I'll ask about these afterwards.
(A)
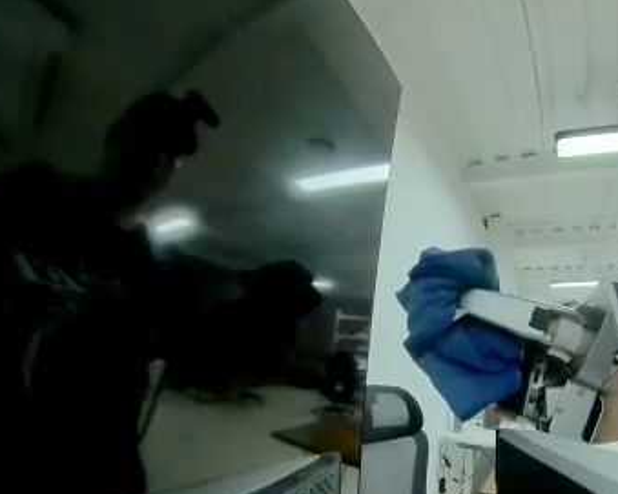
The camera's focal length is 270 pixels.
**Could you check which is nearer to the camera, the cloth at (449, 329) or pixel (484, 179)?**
Out of the cloth at (449, 329) and pixel (484, 179), closest to the camera is the cloth at (449, 329).

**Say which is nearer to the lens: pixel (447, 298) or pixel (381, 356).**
Of the two, pixel (447, 298) and pixel (381, 356), the one nearest the camera is pixel (447, 298).

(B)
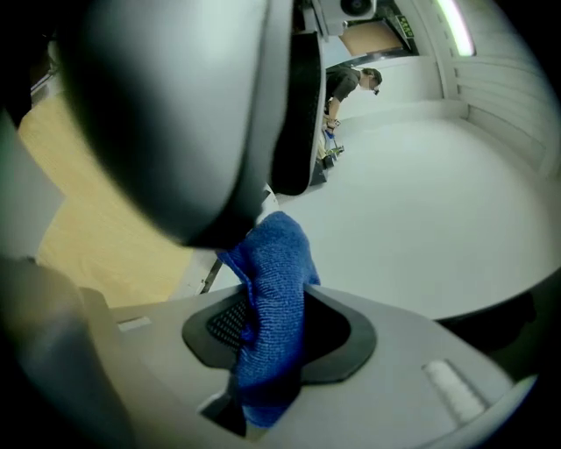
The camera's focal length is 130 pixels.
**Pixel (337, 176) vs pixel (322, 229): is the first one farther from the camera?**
yes

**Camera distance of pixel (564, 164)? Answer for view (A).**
By my estimate, pixel (564, 164) is 1.51 m from the camera.

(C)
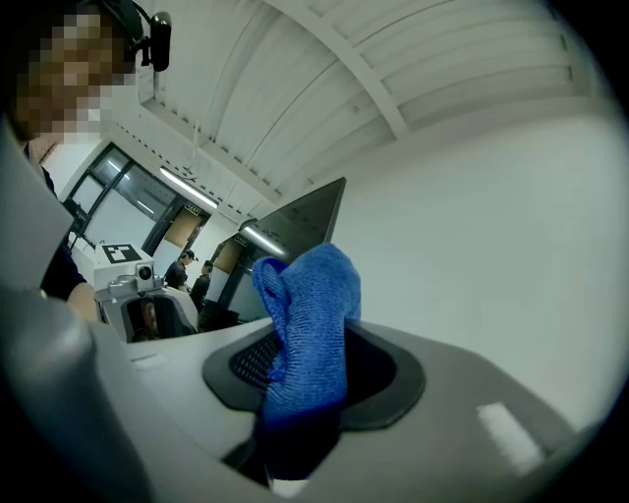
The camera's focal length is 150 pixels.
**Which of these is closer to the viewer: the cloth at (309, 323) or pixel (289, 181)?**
Of the cloth at (309, 323) and pixel (289, 181), the one in front from the camera's view is the cloth at (309, 323).

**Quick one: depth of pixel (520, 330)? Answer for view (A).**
Pixel (520, 330) is at a depth of 0.16 m.

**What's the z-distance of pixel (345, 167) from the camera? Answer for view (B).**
Measured from the camera, pixel (345, 167) is 1.00 m away.

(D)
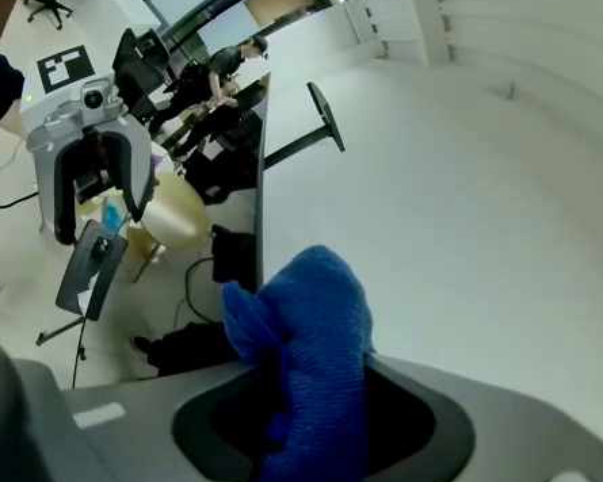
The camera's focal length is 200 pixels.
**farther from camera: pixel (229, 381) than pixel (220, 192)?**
no

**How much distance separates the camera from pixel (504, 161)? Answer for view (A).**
The depth at pixel (504, 161) is 1.90 m.

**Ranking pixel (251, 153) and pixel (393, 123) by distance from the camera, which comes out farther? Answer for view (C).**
Looking at pixel (251, 153) and pixel (393, 123), the one further back is pixel (251, 153).

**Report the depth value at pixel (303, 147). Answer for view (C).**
The camera is separated from pixel (303, 147) by 1.38 m.

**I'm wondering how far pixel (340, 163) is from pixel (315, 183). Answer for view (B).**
The distance of pixel (315, 183) from pixel (340, 163) is about 0.34 m.

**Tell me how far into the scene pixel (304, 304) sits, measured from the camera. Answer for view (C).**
Seen from the camera, pixel (304, 304) lies at a depth of 0.08 m.

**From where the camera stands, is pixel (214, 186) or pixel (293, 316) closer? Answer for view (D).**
Between pixel (214, 186) and pixel (293, 316), the one closer to the camera is pixel (293, 316).

